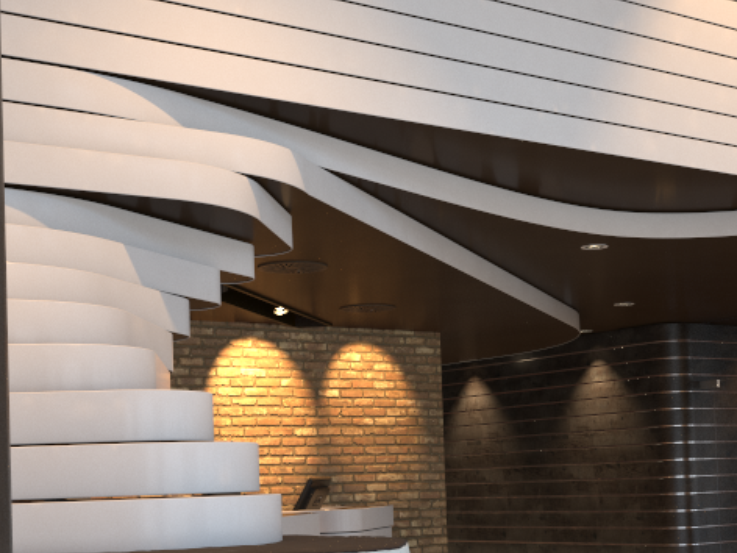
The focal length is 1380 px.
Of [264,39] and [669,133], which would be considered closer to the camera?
[264,39]

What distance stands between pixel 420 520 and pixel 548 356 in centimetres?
380

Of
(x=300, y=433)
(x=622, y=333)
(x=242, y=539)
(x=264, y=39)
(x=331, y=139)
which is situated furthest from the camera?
(x=622, y=333)

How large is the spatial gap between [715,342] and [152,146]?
9.49m

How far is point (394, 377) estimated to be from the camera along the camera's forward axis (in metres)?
12.8

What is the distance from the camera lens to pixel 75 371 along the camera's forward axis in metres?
4.79

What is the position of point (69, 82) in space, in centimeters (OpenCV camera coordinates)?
(-124, -80, 596)

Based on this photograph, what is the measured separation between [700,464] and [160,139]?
9.65 meters

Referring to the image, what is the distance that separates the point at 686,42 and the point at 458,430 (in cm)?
961

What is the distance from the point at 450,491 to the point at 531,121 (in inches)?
412

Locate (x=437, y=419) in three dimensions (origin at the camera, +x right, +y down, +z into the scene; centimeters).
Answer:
(66, 136, 1306)

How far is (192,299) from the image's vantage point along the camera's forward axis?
257 inches

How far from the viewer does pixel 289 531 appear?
863 centimetres

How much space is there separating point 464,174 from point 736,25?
6.37 feet

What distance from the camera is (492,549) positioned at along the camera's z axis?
649 inches

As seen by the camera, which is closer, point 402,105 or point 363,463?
point 402,105

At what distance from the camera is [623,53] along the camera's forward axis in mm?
7882

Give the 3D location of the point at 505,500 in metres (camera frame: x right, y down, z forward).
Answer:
(1.65, 2.69, 16.37)

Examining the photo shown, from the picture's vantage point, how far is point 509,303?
11236mm

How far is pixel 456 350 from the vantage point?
49.5ft

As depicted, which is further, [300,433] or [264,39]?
[300,433]

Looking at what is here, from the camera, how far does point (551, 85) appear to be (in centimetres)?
753

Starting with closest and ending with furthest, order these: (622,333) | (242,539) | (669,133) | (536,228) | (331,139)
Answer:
(242,539) → (331,139) → (669,133) → (536,228) → (622,333)
